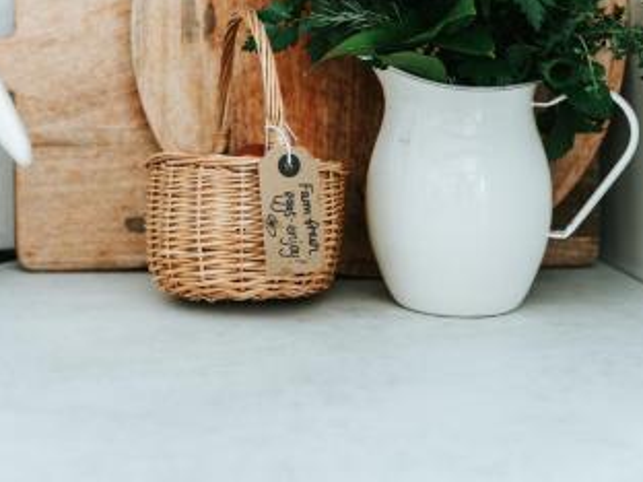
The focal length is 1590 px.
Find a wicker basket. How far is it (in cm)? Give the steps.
Position in the image: (229, 207)
Edges: (219, 299), (252, 13)
Span in the image = sqrt((252 - 219)^2 + (299 - 13)^2) = 288 px
Actual span: about 21.7 cm
Distance = focal length * actual span / span in the image = 1590 * 21.7 / 288 = 119.8 cm
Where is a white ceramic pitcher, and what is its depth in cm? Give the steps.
Position in the image: (464, 194)
Edges: (452, 314), (475, 87)
Span in the image = sqrt((475 - 452)^2 + (314 - 87)^2) = 228 px
Actual span: about 17.1 cm
Distance = focal length * actual span / span in the image = 1590 * 17.1 / 228 = 119.3 cm
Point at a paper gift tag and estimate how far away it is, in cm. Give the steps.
Position in the image: (291, 213)
Edges: (283, 147), (295, 274)
Span in the image = sqrt((295 - 283)^2 + (274 - 147)^2) = 128 px
Actual span: about 9.5 cm
Distance = focal length * actual span / span in the image = 1590 * 9.5 / 128 = 118.0 cm
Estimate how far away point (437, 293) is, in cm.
120.7
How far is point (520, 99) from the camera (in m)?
1.189
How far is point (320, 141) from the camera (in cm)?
134.2
